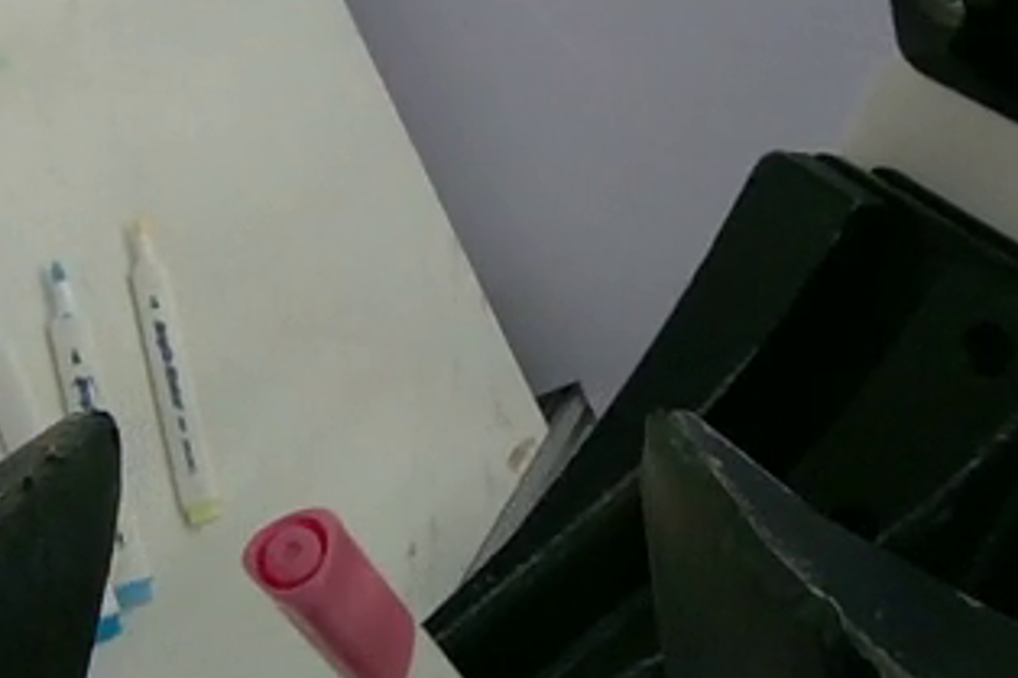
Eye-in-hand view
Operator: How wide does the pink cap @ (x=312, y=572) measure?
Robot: 11 mm
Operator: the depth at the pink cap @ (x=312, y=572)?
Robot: 146 mm
